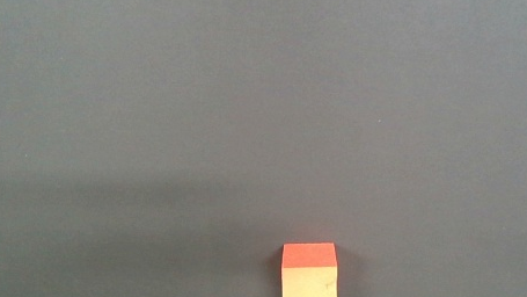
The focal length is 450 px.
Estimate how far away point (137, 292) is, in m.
0.56
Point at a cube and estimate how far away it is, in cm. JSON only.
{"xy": [308, 265], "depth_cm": 49.6}
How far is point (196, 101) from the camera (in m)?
0.50
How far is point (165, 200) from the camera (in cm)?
52.6
